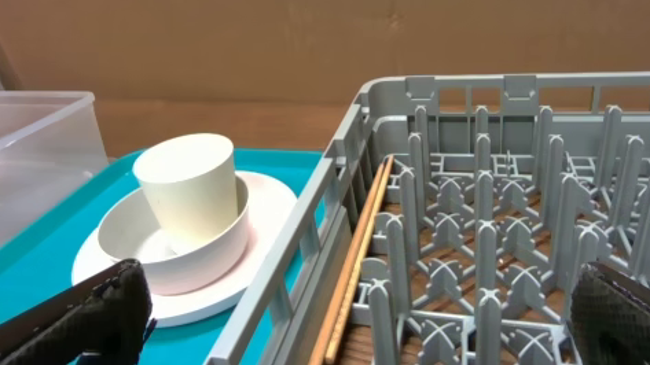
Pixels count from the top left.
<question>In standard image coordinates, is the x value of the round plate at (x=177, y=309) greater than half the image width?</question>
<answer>no</answer>
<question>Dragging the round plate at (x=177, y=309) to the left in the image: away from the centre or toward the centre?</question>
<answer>away from the centre</answer>
